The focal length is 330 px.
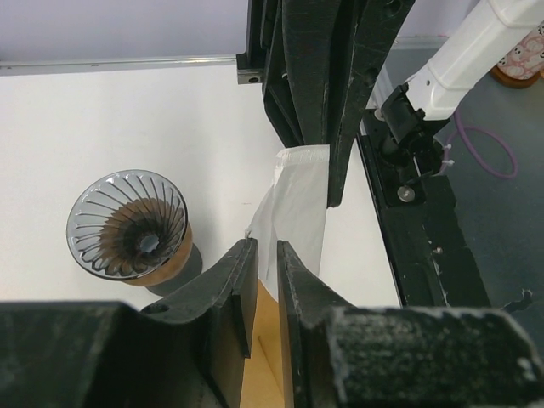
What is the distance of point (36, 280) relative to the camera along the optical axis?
0.47m

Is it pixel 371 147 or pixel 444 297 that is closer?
pixel 444 297

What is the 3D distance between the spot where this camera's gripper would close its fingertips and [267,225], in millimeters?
14

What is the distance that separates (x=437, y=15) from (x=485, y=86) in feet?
0.59

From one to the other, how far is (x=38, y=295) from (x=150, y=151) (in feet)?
0.88

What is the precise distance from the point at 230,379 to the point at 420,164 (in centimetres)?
57.7

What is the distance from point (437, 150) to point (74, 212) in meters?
0.58

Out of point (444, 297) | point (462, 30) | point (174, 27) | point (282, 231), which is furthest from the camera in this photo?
point (174, 27)

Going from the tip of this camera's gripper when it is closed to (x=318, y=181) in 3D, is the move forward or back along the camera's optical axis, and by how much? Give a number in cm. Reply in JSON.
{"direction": "forward", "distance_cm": 2.6}

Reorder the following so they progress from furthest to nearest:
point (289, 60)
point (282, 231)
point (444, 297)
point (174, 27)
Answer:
1. point (174, 27)
2. point (444, 297)
3. point (282, 231)
4. point (289, 60)

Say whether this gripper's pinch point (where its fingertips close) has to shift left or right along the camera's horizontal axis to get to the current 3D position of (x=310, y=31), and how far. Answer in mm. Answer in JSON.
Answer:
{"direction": "right", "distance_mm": 19}

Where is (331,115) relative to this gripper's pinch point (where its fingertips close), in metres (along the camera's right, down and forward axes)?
(0.034, -0.064, 0.022)

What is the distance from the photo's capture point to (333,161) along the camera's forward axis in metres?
0.18

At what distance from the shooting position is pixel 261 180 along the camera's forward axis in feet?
1.83

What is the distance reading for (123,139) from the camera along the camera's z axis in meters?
0.57

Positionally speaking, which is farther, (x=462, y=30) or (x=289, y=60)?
(x=462, y=30)

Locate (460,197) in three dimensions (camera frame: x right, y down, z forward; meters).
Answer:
(0.323, -0.017, 0.577)

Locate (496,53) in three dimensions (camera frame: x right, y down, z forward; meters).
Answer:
(0.247, -0.172, 0.367)

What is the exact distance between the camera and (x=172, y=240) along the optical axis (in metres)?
0.33

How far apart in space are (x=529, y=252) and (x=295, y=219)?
56.3 cm

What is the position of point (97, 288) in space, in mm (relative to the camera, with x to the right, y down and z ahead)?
(-255, 116, 472)

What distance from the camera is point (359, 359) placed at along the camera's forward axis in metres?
0.03

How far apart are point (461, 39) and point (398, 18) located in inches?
12.00

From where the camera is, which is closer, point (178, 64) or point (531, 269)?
point (531, 269)

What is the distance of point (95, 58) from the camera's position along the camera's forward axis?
670 millimetres

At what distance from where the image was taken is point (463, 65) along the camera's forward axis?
0.39m

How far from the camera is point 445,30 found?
723mm
